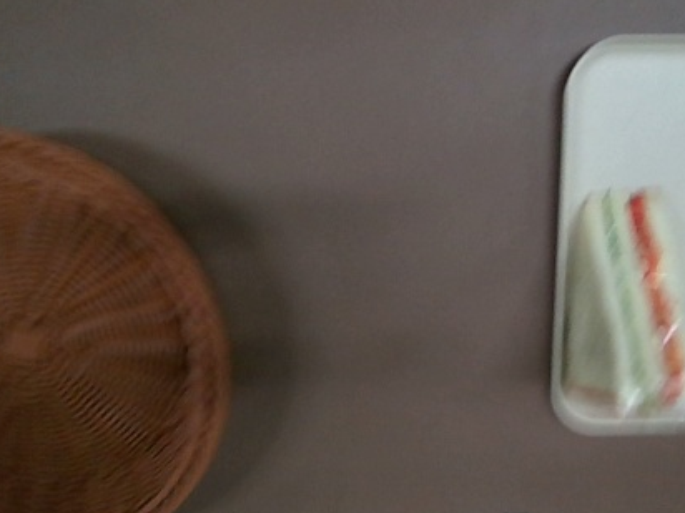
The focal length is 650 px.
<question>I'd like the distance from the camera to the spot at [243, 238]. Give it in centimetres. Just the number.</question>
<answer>44.4</answer>
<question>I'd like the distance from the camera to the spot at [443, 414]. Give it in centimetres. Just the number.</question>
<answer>45.3</answer>
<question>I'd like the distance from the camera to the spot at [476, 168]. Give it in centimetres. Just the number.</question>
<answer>42.0</answer>
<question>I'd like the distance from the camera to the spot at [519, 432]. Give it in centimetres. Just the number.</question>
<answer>45.0</answer>
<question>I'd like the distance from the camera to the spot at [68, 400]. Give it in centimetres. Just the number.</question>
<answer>47.0</answer>
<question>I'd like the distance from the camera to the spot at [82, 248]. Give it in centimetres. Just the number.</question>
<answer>44.6</answer>
